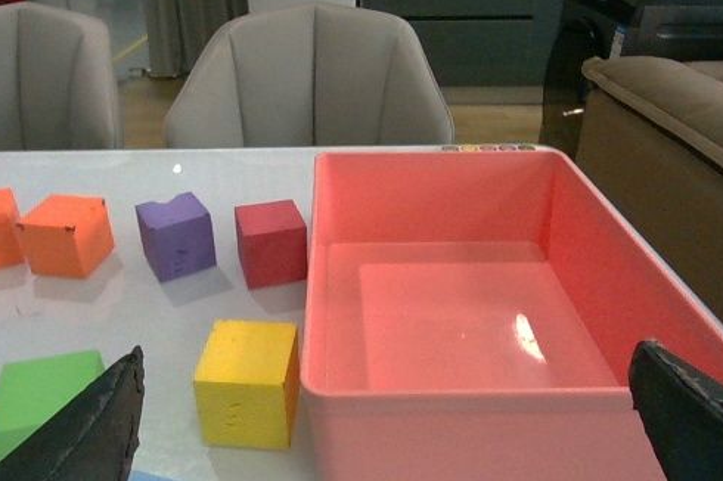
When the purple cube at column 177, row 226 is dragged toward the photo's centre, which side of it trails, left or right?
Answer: Left.
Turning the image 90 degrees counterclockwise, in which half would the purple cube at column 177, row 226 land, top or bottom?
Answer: Bottom.
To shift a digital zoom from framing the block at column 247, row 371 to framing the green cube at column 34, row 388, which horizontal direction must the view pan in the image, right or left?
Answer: Left.
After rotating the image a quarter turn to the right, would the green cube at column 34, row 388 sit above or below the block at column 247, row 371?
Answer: Above.
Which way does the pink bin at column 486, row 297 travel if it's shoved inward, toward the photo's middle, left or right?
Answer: Left.
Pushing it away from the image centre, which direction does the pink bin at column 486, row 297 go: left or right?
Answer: Right.
